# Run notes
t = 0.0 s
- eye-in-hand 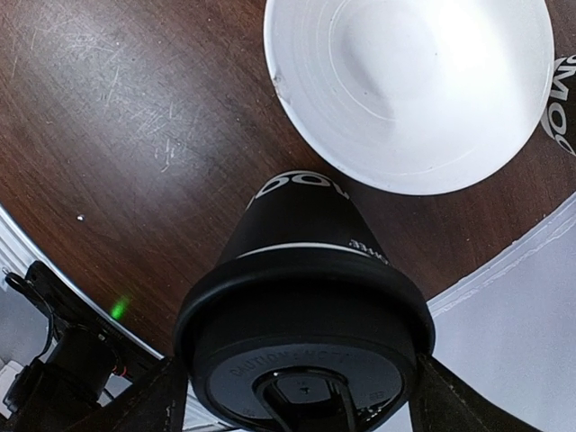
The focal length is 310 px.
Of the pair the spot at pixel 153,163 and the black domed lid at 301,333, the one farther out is the spot at pixel 153,163.
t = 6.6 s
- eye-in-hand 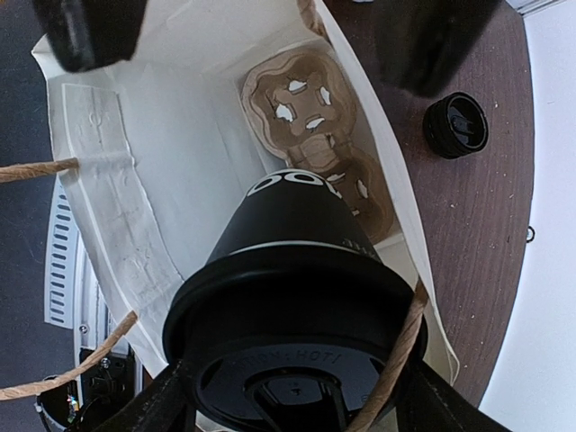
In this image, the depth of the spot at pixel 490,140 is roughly 477 millimetres.
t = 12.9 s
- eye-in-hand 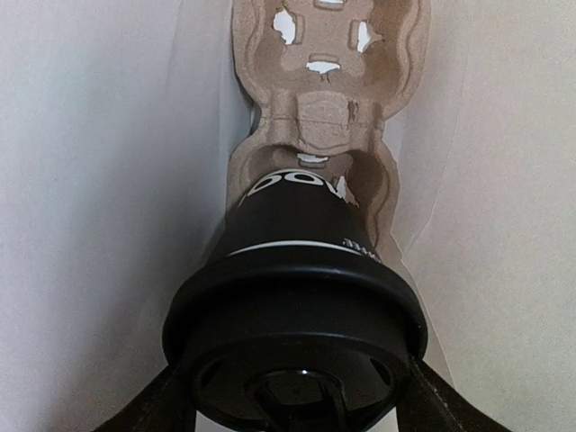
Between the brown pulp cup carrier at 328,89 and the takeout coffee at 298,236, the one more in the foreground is the takeout coffee.
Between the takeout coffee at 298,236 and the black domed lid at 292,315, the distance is 25 millimetres.
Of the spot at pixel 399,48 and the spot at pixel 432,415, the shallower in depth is the spot at pixel 432,415.
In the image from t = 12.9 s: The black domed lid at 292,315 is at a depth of 68 millimetres.
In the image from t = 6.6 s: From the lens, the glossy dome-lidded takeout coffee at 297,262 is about 75 millimetres away.
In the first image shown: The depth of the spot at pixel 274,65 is 93 millimetres.
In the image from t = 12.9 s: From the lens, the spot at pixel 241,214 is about 120 millimetres away.
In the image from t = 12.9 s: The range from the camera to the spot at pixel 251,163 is 174 millimetres.
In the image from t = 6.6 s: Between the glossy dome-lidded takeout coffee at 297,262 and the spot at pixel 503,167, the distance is 595 millimetres.
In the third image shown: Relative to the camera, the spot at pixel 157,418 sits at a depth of 63 millimetres.
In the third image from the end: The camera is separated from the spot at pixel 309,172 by 173 millimetres.
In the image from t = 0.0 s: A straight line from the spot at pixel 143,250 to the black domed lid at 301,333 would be 181 millimetres long.
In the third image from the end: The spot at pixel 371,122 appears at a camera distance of 125 millimetres.
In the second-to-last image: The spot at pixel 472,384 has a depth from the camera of 507 millimetres.
